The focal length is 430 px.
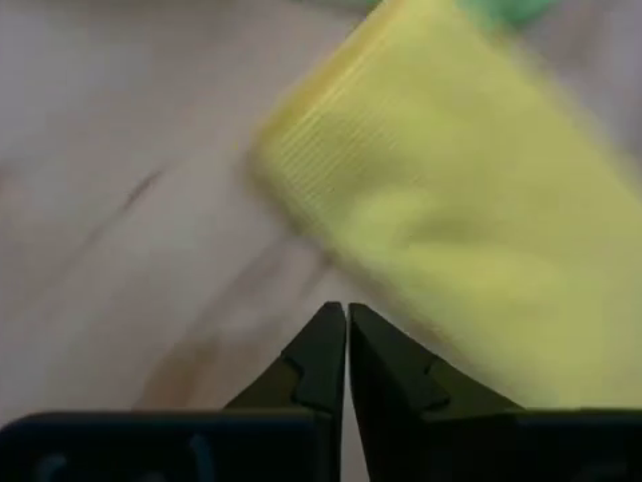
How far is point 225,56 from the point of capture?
0.14 meters

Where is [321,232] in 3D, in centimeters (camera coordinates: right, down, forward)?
(0.0, -0.3, 13.4)

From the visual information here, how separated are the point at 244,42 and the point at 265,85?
17 millimetres

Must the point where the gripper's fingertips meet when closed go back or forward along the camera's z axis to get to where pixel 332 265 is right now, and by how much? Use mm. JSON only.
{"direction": "forward", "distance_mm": 26}

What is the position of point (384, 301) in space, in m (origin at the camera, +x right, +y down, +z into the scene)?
(0.020, 0.019, 0.137)

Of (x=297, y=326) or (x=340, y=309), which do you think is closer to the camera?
(x=340, y=309)

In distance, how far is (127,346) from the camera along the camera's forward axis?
0.353ft

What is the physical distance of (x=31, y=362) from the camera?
0.10m

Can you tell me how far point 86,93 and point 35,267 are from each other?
5.1 cm

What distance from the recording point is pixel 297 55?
15.2cm

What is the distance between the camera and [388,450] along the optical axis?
0.07 metres

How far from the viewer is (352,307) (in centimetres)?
10.2

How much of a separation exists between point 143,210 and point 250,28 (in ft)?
0.25

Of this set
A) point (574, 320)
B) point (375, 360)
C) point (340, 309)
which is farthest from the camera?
point (574, 320)

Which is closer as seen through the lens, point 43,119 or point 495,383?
point 43,119

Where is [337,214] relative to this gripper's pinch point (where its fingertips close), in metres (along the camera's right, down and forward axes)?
(-0.001, -0.028, 0.023)

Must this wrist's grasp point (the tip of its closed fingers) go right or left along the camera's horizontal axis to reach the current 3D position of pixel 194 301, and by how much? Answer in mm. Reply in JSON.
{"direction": "left", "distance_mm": 41}

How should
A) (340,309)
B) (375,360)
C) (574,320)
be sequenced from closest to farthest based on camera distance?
1. (375,360)
2. (340,309)
3. (574,320)

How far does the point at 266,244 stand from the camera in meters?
0.13

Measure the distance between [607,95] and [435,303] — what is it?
16.2 centimetres

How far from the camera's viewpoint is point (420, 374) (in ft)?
0.22

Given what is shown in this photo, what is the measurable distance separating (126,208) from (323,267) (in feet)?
0.19

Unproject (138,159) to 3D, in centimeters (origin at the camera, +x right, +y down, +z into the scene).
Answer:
(-5.2, -2.3, 12.1)

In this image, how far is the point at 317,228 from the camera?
13.4 centimetres

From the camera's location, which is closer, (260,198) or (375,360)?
(375,360)

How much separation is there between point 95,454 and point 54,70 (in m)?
0.12

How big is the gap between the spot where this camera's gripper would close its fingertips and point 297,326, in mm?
21
